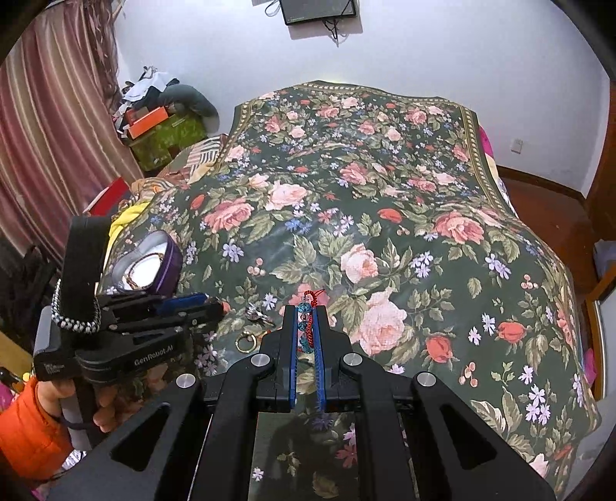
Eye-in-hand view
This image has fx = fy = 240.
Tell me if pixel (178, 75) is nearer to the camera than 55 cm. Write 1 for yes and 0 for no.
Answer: 0
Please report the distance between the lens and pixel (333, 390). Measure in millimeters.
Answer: 67 mm
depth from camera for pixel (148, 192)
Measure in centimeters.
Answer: 76.4 cm
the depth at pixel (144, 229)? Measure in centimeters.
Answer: 31.9 cm
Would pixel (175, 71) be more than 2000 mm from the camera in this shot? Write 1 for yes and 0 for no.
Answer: 0
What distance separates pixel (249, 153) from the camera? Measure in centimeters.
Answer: 51.6 cm
